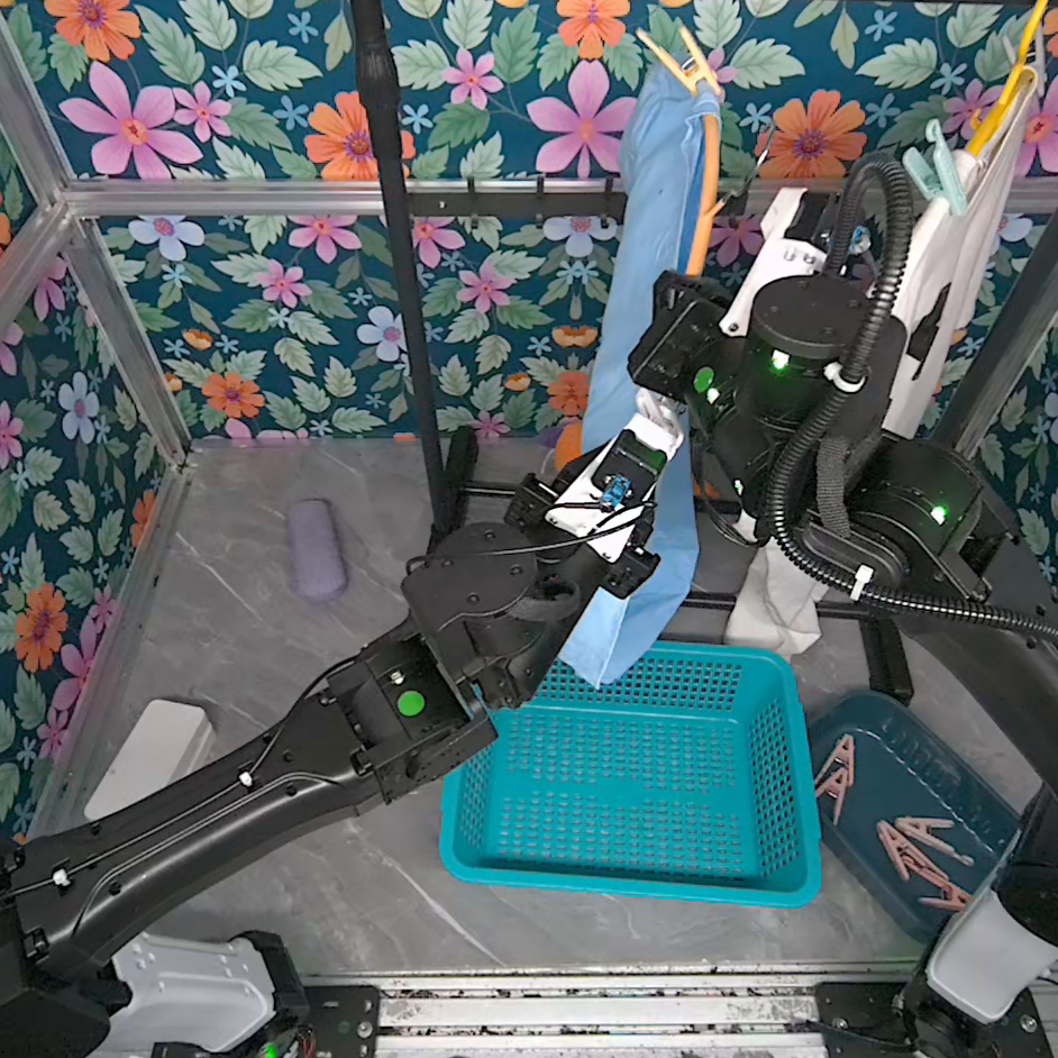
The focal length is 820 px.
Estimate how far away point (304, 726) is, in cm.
46.4
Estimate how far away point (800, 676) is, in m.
0.99
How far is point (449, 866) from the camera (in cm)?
74.7
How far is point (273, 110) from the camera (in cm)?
88.3
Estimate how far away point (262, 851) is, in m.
0.44
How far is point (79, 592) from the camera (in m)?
1.03
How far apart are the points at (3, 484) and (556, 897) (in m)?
0.72
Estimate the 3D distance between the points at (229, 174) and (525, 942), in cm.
88.6
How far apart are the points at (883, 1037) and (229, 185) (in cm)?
109.5
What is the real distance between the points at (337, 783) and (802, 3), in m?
0.83
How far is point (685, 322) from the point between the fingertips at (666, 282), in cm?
10.7
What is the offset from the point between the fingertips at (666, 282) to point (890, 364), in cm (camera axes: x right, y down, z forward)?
6.5, 9.6, -20.5
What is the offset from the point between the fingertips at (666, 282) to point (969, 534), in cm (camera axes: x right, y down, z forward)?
12.1, 17.2, -16.7
